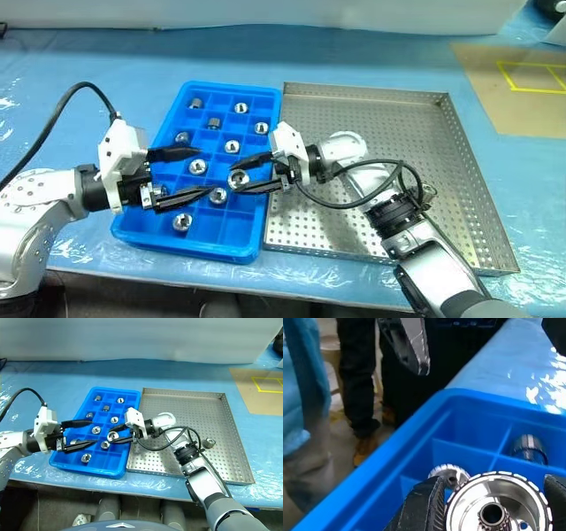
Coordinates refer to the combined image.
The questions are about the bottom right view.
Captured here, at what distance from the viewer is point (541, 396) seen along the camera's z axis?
0.392m

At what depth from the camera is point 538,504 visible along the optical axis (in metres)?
0.086

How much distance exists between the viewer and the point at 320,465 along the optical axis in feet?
2.743

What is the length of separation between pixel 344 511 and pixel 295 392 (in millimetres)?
497

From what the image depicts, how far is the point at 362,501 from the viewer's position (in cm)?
17.3

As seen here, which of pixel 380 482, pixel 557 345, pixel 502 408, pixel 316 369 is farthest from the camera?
pixel 316 369

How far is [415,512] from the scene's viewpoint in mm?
74

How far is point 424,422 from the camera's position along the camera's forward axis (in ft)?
0.778

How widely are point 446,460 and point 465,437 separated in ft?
0.145

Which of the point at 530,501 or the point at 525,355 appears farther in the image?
the point at 525,355

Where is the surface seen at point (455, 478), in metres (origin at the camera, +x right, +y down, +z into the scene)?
(0.022, 0.038, 0.210)

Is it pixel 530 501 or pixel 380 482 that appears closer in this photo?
pixel 530 501

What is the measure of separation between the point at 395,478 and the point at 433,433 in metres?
0.060

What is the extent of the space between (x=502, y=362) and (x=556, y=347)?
1.245 ft

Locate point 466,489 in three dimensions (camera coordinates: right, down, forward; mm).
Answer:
(14, 22, 99)

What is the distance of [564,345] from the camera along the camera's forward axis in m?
0.128

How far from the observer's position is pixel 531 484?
92 millimetres
